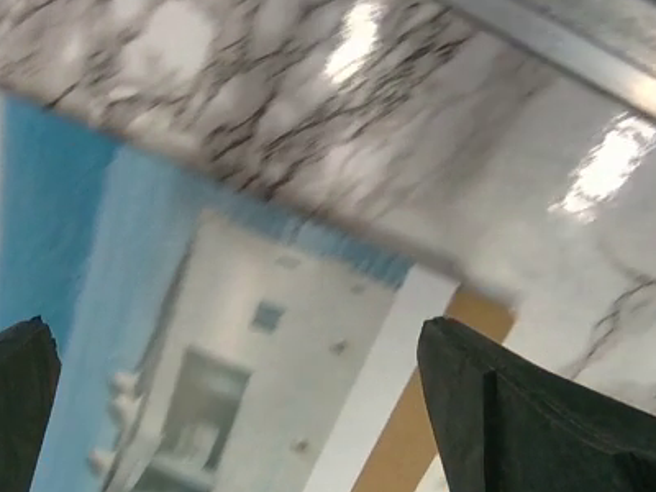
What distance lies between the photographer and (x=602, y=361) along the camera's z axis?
194mm

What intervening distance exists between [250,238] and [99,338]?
65 millimetres

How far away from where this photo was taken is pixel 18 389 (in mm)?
120

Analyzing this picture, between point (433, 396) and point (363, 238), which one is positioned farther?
point (363, 238)

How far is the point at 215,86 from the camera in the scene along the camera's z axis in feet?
0.60

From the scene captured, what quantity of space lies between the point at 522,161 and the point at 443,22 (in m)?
0.04

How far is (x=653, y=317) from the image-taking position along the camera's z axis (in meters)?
0.19

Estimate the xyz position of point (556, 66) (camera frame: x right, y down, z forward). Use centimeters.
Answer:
(5.8, -4.6, 17.2)

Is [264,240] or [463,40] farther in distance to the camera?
[264,240]

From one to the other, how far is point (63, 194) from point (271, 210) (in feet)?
0.22

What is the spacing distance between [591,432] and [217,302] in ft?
0.44

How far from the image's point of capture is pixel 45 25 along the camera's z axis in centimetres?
18.4

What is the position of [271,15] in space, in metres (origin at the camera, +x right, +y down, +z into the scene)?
(-0.016, -0.063, 0.176)

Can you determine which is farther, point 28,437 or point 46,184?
point 46,184

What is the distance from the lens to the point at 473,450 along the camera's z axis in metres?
0.12

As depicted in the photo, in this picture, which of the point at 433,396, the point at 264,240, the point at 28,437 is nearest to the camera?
the point at 28,437

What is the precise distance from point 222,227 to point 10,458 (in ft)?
0.31

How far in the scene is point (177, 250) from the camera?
19.7cm

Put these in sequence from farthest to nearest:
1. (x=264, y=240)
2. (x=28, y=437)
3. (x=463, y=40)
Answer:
(x=264, y=240)
(x=463, y=40)
(x=28, y=437)

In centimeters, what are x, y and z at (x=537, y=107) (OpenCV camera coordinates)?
(5.4, -3.6, 17.5)

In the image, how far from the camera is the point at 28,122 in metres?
0.19

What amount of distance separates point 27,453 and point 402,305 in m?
0.11

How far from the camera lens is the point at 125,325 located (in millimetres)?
207
